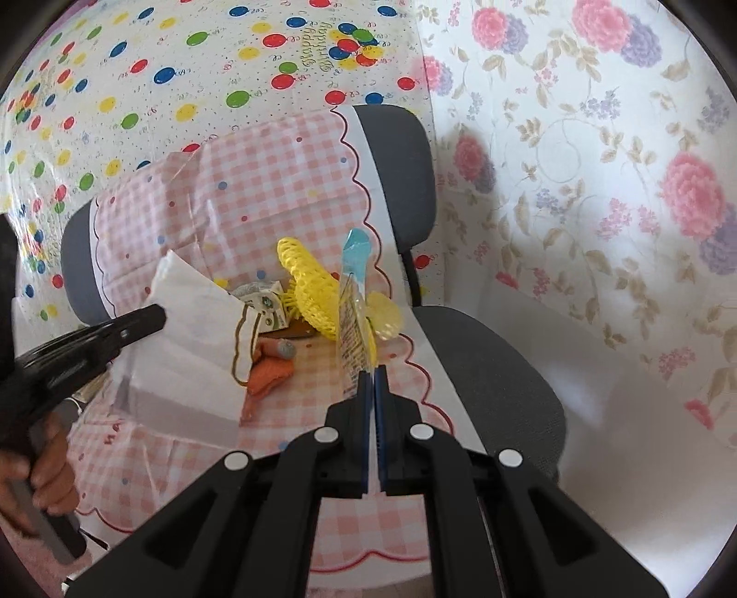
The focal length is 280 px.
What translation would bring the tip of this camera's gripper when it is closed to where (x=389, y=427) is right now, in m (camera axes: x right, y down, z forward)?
(0.006, 0.000, -0.047)

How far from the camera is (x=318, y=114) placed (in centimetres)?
38.7

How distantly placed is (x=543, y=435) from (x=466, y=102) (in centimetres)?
64.2

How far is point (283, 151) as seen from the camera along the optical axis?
38.6 centimetres

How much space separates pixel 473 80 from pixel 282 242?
53.9cm

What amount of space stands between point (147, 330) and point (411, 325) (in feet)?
1.07

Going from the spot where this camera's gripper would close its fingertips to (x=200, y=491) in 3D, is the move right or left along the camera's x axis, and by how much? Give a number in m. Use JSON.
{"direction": "left", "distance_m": 0.042}

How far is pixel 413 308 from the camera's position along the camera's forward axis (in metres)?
0.44

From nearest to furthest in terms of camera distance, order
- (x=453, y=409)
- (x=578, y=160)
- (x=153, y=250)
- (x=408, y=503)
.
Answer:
1. (x=408, y=503)
2. (x=453, y=409)
3. (x=578, y=160)
4. (x=153, y=250)

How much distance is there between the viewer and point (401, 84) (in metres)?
0.54

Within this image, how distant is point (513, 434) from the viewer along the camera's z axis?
0.679 feet

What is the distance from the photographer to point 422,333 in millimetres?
375

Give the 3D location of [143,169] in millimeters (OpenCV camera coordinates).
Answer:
(-408, -255, 346)

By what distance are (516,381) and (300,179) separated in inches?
15.80

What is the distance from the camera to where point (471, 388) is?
0.27 meters

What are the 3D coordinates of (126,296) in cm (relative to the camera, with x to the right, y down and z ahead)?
(-45.8, -2.6, 39.4)

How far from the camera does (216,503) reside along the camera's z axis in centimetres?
4.7

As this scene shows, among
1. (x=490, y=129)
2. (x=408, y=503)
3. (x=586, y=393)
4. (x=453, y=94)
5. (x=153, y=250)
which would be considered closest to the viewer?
(x=408, y=503)

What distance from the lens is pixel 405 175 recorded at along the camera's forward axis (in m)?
0.41

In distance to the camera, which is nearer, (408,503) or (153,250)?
(408,503)

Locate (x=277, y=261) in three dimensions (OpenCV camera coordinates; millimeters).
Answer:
(-142, -76, 425)

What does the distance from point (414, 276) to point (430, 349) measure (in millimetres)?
174

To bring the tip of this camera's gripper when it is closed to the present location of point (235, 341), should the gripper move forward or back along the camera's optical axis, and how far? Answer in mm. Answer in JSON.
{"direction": "forward", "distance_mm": 96}

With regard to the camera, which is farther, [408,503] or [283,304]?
[283,304]

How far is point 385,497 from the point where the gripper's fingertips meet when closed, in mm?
121

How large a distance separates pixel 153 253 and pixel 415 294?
18.09 inches

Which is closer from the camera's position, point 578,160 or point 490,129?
point 578,160
